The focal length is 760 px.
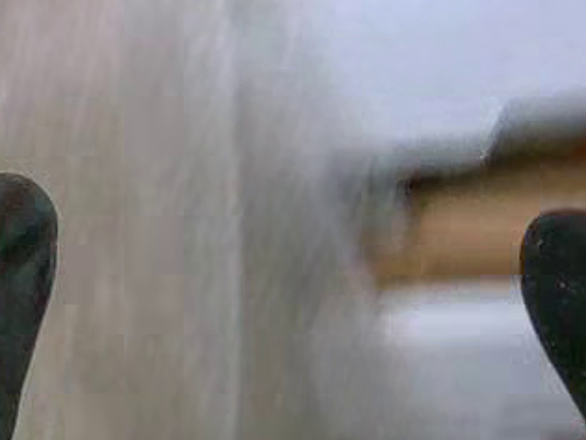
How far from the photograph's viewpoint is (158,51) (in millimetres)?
260

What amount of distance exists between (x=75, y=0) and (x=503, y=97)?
1.014 feet

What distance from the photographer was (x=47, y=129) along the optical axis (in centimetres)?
21.5

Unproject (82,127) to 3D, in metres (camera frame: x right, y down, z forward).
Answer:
(-0.065, -0.029, 0.229)

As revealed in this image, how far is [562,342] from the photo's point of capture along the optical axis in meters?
0.098

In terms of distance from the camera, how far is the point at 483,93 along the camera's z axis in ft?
1.522

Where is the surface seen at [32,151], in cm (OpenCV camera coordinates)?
(-7.4, -2.0, 21.1)

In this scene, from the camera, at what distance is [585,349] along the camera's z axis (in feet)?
0.303

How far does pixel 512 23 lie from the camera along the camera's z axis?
1.411 feet

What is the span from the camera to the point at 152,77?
0.849 ft

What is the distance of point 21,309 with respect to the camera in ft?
0.281

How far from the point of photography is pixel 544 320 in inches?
4.02

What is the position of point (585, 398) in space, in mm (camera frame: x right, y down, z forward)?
(35, 21, 93)
